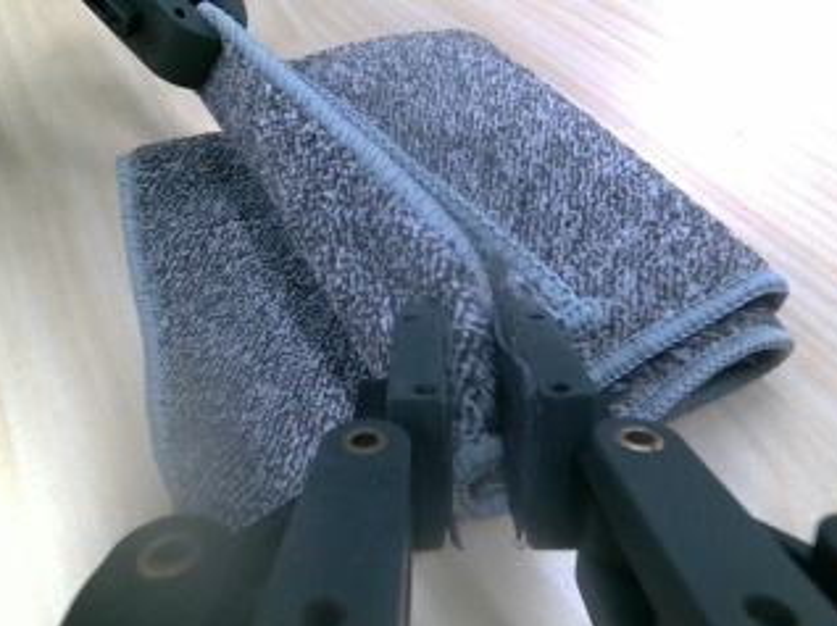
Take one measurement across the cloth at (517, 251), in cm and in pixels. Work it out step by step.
Real size ≈ 15.5 cm
Endpoints: (132, 271), (734, 240)
Size in pixels = √((734 - 132)² + (271 - 240)²) = 603 px
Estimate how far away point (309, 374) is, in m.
0.13
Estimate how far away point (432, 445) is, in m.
0.07
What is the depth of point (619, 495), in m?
0.06
